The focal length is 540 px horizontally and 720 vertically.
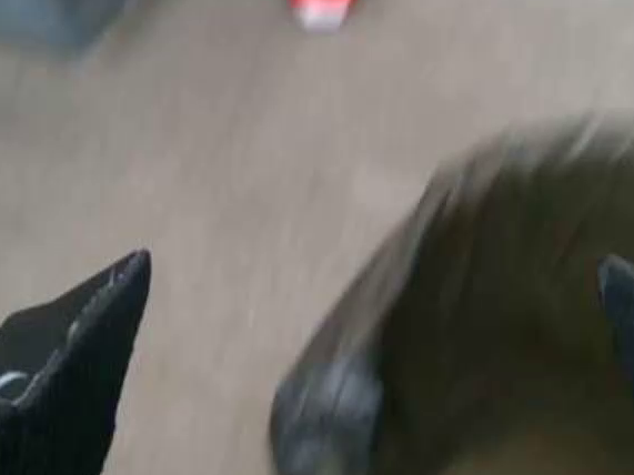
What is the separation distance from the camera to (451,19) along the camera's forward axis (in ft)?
2.128

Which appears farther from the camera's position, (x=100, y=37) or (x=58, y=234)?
(x=100, y=37)

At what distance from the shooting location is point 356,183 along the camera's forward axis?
0.523 metres

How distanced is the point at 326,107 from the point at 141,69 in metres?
0.210

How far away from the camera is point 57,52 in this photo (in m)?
0.628

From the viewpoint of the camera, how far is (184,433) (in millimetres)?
395

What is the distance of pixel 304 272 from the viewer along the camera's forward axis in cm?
47.1

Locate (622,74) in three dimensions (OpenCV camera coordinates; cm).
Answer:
(32.9, -13.1, 59.3)

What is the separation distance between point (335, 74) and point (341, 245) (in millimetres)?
180

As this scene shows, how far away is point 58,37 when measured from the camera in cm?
63.2

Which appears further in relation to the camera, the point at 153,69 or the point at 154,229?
the point at 153,69

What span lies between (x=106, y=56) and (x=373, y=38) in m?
0.305

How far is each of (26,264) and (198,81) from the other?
0.749ft

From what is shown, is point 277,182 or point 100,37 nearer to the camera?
point 277,182

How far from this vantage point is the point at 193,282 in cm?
46.5

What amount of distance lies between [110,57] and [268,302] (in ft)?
1.045

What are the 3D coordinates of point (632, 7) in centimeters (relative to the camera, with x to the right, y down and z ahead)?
(37.2, -20.4, 65.3)

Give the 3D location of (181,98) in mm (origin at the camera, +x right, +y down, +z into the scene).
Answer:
(-144, -110, 583)

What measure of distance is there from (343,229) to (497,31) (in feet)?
0.937

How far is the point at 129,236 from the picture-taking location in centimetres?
49.1

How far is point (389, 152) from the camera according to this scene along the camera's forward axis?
543 mm
